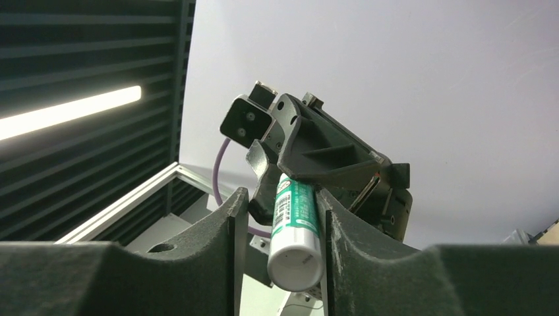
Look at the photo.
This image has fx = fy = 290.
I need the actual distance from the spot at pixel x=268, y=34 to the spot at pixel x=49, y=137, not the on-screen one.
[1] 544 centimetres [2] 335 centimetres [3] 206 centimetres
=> 3
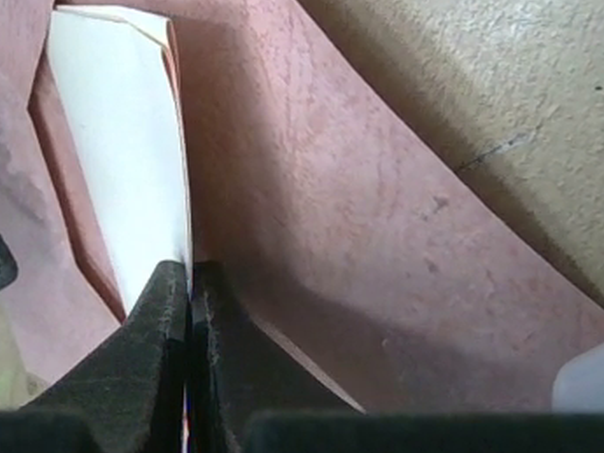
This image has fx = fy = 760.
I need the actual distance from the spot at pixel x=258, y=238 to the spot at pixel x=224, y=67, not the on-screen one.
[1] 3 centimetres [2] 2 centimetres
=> 1
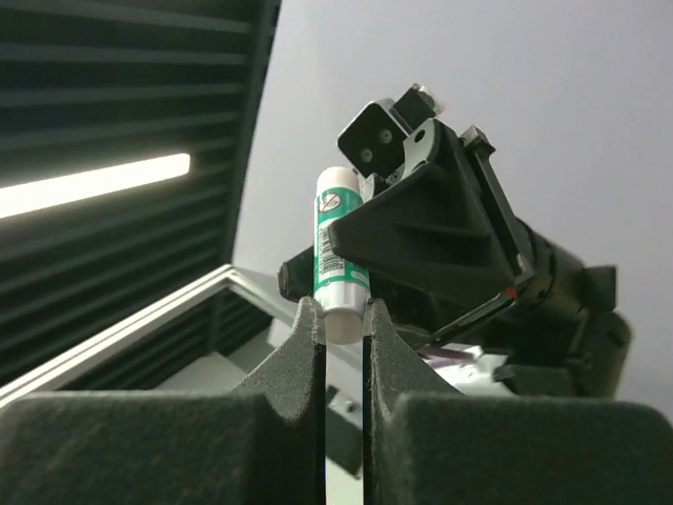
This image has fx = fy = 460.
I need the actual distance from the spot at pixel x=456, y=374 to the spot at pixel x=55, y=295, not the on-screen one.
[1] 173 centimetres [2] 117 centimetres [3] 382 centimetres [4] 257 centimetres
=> 4
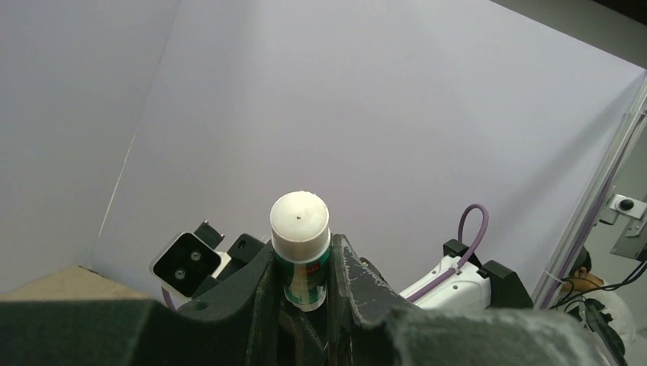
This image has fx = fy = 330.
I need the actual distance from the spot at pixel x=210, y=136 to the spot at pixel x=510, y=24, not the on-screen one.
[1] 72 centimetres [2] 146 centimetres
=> 1
